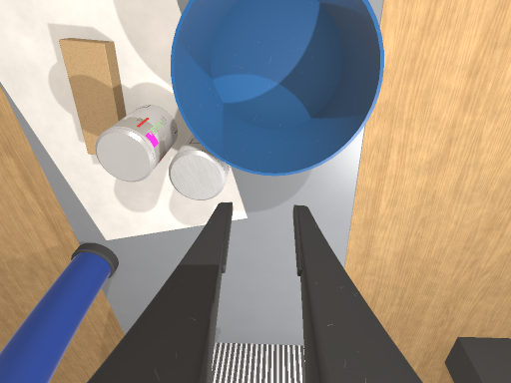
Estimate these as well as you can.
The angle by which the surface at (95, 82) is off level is 0 deg.
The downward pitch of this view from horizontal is 58 deg.
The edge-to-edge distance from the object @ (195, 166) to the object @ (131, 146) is 0.019m.
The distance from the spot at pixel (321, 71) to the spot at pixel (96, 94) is 0.312m.
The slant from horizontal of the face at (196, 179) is 0 deg.
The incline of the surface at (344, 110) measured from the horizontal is 81 deg.
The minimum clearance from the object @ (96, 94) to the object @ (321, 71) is 0.122m.
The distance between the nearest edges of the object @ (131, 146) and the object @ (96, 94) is 0.006m.
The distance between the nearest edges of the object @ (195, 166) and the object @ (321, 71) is 0.007m.
